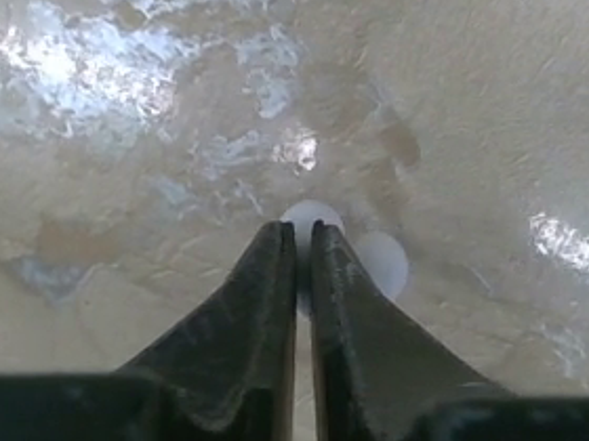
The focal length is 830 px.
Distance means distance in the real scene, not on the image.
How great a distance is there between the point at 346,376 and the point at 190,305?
5.44 inches

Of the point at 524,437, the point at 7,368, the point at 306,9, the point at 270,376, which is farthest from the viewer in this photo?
the point at 7,368

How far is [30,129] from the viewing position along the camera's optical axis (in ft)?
0.676

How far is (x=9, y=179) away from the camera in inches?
8.34

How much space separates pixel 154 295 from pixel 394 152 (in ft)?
0.238

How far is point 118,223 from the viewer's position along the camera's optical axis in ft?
0.693

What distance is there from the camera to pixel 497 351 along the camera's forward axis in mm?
206

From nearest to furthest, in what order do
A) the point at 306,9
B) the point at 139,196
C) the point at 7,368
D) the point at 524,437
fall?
the point at 524,437, the point at 306,9, the point at 139,196, the point at 7,368

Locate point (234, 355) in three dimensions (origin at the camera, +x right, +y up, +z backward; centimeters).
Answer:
(-0.6, -1.4, -8.7)

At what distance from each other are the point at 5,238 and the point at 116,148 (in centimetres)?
4.1

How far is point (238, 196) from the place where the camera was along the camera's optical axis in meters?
0.203

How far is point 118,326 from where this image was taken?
0.221 meters

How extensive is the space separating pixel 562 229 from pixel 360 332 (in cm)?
11.5

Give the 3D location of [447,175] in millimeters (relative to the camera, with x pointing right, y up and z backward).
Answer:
(36, 11, -193)

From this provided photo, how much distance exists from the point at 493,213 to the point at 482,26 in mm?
44

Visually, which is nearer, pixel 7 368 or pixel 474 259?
pixel 474 259

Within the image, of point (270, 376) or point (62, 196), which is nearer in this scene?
point (270, 376)

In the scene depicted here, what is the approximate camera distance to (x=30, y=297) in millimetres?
222

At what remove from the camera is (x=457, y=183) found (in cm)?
19.4

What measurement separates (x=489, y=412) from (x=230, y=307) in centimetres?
7.0

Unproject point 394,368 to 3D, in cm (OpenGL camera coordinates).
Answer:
(1.0, -1.4, -8.3)

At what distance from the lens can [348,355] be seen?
0.284 feet
